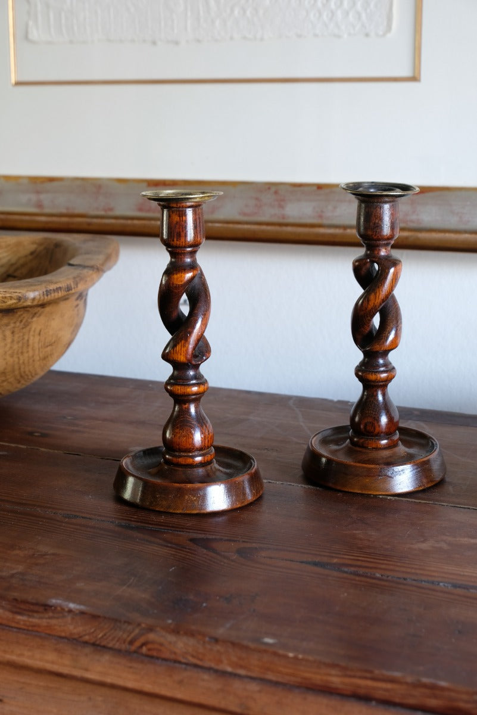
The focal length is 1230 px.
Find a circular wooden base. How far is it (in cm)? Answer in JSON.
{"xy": [189, 481], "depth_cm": 97.8}
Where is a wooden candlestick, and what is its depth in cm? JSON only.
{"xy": [186, 353], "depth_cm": 96.8}
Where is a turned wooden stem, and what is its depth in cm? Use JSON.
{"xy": [186, 328], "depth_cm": 97.1}
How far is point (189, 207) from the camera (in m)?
0.95
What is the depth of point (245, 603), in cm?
84.9
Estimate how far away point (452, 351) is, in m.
1.31
